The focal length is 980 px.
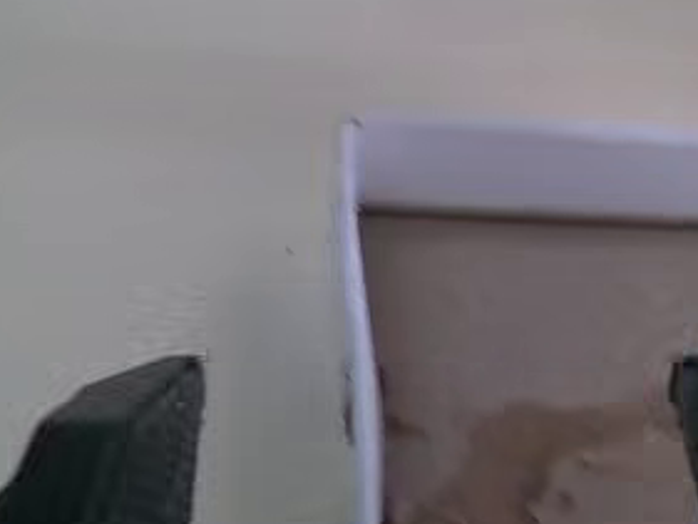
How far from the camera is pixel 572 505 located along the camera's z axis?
0.432 feet

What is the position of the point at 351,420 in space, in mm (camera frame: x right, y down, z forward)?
(0, 22, 133)

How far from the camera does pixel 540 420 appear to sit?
140mm

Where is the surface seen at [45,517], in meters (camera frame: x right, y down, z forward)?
(-0.021, 0.018, 0.067)

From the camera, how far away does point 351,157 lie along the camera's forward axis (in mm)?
153

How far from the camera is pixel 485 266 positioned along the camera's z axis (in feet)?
0.511

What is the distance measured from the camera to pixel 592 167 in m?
0.161

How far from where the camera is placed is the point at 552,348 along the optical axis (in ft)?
0.485

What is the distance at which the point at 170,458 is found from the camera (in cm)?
8.7

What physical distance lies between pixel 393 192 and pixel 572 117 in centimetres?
4.2

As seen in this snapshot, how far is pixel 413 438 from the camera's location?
135 millimetres

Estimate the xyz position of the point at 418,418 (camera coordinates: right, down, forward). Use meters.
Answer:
(0.010, 0.022, 0.137)

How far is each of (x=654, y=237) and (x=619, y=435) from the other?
0.040 meters

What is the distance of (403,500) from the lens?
0.423 ft
